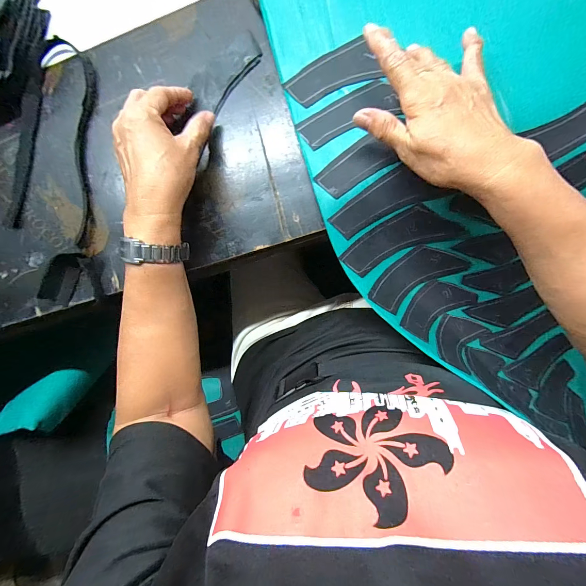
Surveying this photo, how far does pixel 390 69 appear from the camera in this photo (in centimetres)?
25.7

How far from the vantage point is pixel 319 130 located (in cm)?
31.5

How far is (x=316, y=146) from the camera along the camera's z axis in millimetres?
315

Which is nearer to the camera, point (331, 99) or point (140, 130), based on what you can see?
point (140, 130)

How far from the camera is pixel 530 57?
0.969ft

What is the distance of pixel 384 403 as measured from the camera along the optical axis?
23.2 centimetres

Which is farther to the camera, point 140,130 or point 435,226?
point 435,226

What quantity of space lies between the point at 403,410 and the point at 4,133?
1.675 ft

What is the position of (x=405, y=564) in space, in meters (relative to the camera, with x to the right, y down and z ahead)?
(0.057, 0.138, 0.156)

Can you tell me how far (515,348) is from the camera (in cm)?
38.6

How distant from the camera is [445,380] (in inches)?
10.46

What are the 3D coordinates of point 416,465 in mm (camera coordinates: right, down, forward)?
(77, 107, 190)

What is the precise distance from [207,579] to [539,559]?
0.16 meters

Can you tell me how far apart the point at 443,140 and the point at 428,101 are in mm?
34

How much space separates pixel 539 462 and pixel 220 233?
0.32 m

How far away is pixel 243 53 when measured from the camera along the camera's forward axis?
12.80 inches

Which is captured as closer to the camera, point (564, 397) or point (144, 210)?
point (144, 210)

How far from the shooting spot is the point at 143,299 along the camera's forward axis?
11.01 inches

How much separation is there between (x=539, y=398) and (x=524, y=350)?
0.193 ft

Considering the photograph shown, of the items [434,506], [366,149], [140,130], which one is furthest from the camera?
[366,149]

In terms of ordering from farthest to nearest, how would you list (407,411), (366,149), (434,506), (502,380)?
(502,380) > (366,149) > (407,411) > (434,506)

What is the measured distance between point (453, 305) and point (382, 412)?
0.20 metres

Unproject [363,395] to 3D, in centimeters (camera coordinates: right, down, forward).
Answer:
(5.8, 8.4, 24.9)
